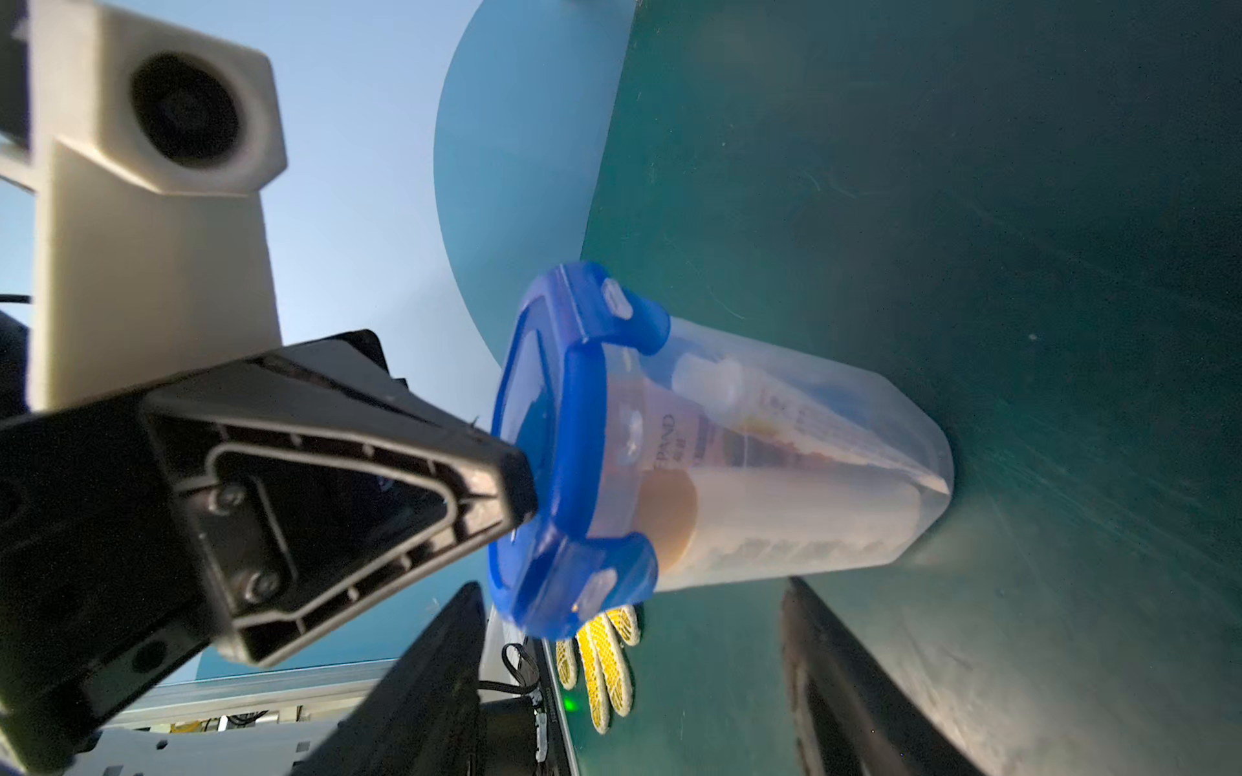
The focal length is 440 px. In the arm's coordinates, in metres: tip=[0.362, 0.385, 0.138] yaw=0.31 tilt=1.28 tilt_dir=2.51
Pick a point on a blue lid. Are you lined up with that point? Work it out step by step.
Blue lid: pixel (558, 575)
Going straight down, the gripper lands at: (953, 600)
Offset right in the picture: about -0.006 m
Offset up in the picture: about 0.007 m
Picture right, in the arm's axes = (cos(yaw), sin(yaw)) = (cos(0.31), sin(0.31)) = (0.952, 0.305)
Picture up, in the arm's axes = (-sin(yaw), cos(yaw)) = (-0.305, 0.952)
Move = offset right * picture right + offset up * picture up = -0.006 * (0.952, 0.305) + 0.007 * (-0.305, 0.952) = (-0.008, 0.005) m
New position = tip + move = (0.362, 0.385) + (-0.008, 0.005) = (0.354, 0.390) m
Length of the move = sqrt((-0.008)^2 + 0.005^2) = 0.009 m
Lined up (within 0.02 m)? 0.009 < 0.02, so yes
